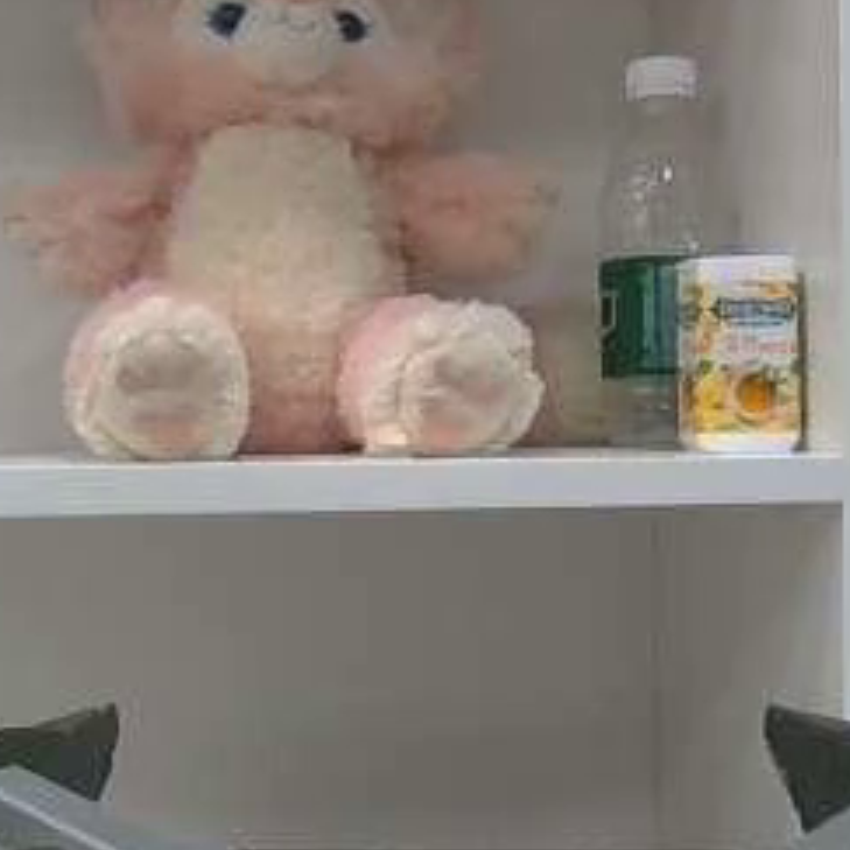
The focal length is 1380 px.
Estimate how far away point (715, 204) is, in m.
0.624
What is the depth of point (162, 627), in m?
0.733
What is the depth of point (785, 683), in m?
0.581
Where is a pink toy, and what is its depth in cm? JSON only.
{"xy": [292, 68], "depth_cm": 61.3}
